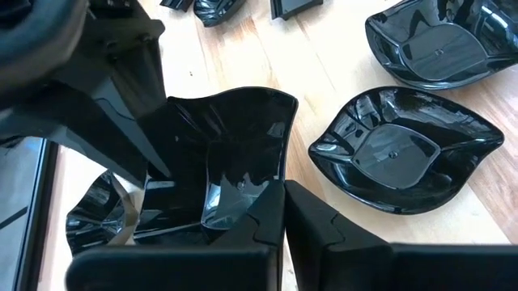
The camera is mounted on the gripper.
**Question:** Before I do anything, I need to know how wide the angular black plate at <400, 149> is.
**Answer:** I'd put it at 8.6 cm.

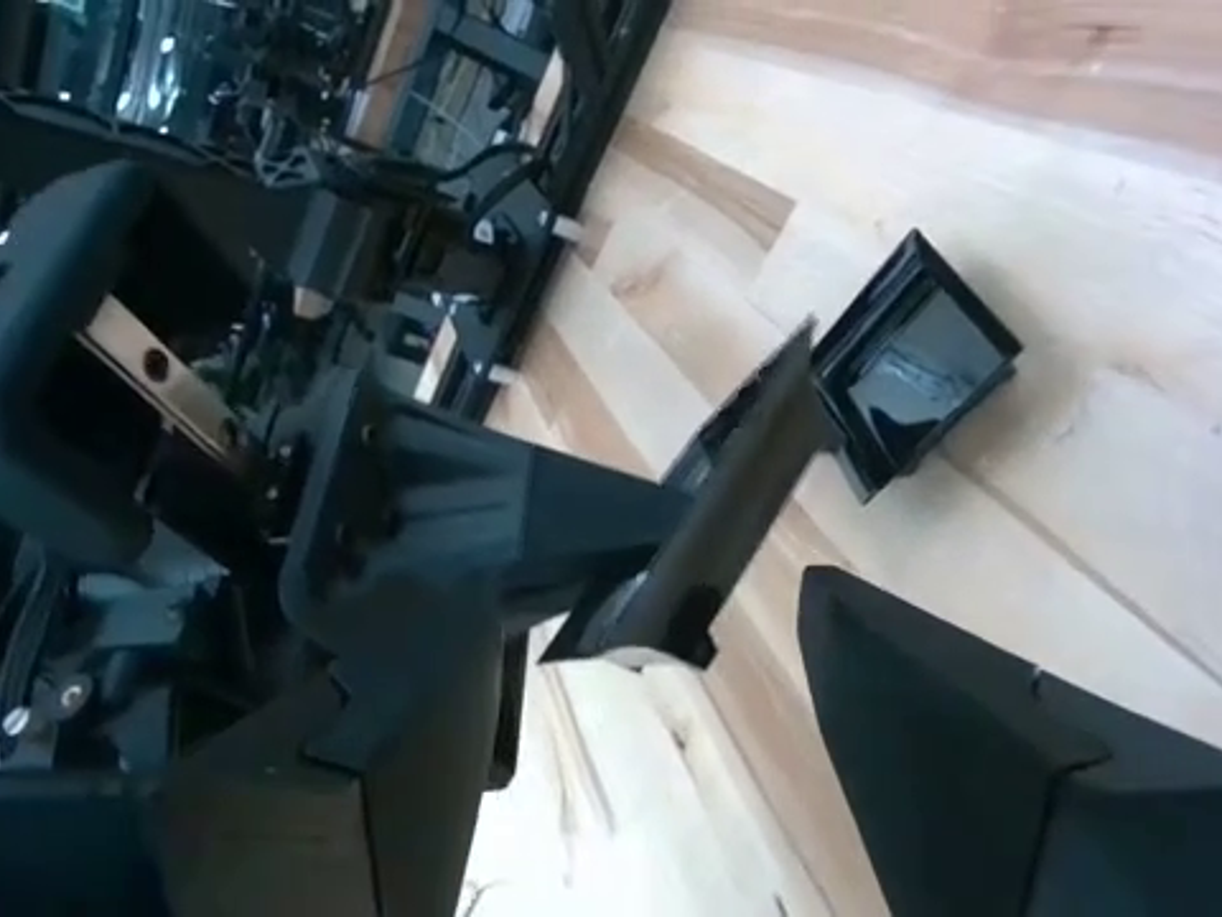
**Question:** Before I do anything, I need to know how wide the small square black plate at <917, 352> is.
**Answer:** I'd put it at 5.7 cm.

